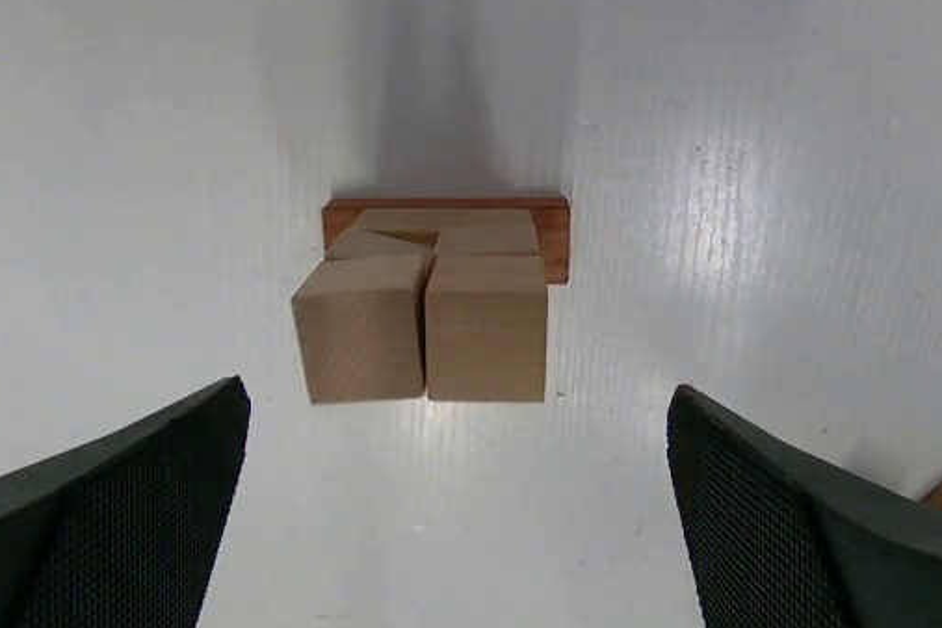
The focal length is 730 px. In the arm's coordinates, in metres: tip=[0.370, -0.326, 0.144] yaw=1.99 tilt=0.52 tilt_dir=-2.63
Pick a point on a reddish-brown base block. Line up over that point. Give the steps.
Reddish-brown base block: pixel (554, 240)
Going straight down, the gripper lands at: (465, 337)
Offset right in the image ≈ 0.025 m
Offset up in the image ≈ -0.001 m
Image right, in the arm's axes = (cos(yaw), sin(yaw)) = (cos(1.99), sin(1.99)) = (-0.407, 0.913)
Image up, in the arm's axes = (-sin(yaw), cos(yaw)) = (-0.913, -0.407)
Move = offset right × image right + offset up × image up = 0.025 × (-0.407, 0.913) + (-0.001) × (-0.913, -0.407) = (-0.009, 0.023) m
Goal = tip + move = (0.370, -0.326) + (-0.009, 0.023) = (0.361, -0.303) m
Length of the move = √((-0.009)² + 0.023²) = 0.025 m
Lined up to begin with (within 0.02 m)? 0.025 ≥ 0.02, so no
